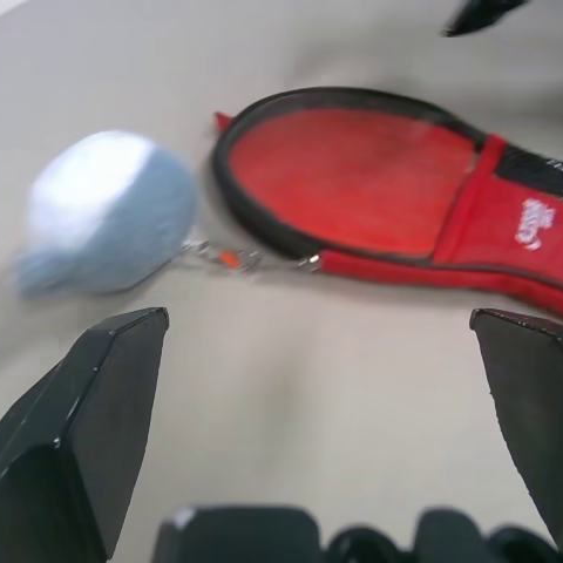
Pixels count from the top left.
Q: I'm about to grab the fluffy blue-and-white plush charm. How wide is it (cm)? Digits only.
A: 7
Q: In this picture, how far from the camera is the fluffy blue-and-white plush charm (cm)? Digits only.
A: 19
